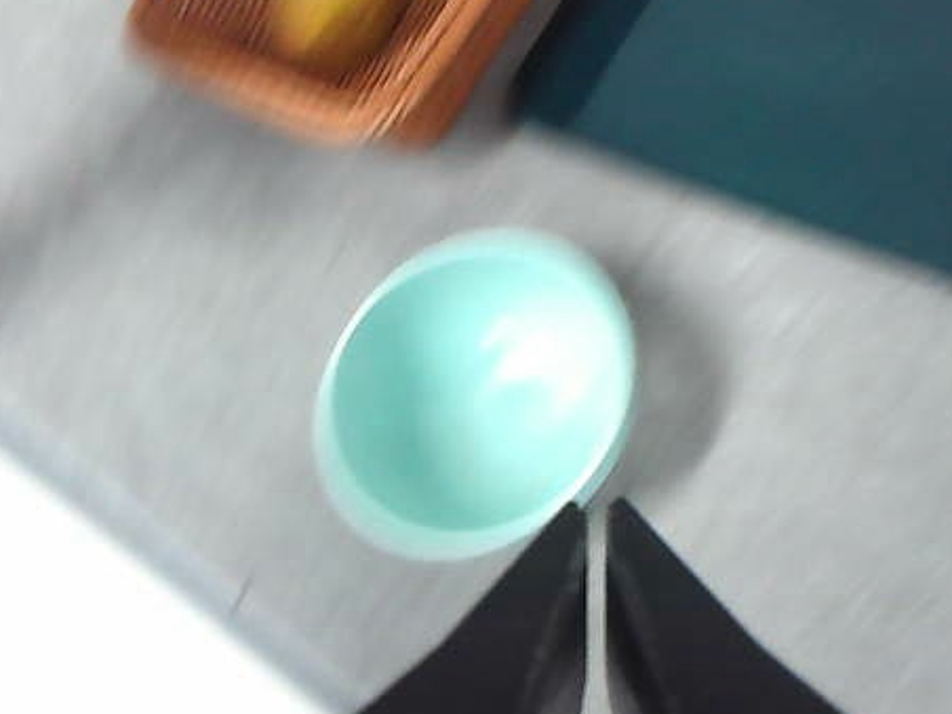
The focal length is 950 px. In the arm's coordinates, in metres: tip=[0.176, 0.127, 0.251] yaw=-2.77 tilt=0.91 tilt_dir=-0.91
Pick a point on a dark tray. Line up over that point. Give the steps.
Dark tray: at (870, 78)
Where the gripper would land: (824, 708)
Offset right in the image ≈ 0.047 m
Offset up in the image ≈ 0.245 m
Image right, in the arm's axes = (cos(yaw), sin(yaw)) = (cos(-2.77), sin(-2.77)) = (-0.932, -0.363)
Image up, in the arm's axes = (-sin(yaw), cos(yaw)) = (0.363, -0.932)
Move = offset right × image right + offset up × image up = 0.047 × (-0.932, -0.363) + 0.245 × (0.363, -0.932) = (0.045, -0.245) m
Goal = tip + move = (0.176, 0.127) + (0.045, -0.245) = (0.221, -0.118) m
Length of the move = √(0.045² + (-0.245)²) = 0.249 m
Lined up before moving (within 0.02 m)? 0.249 ≥ 0.02, so no
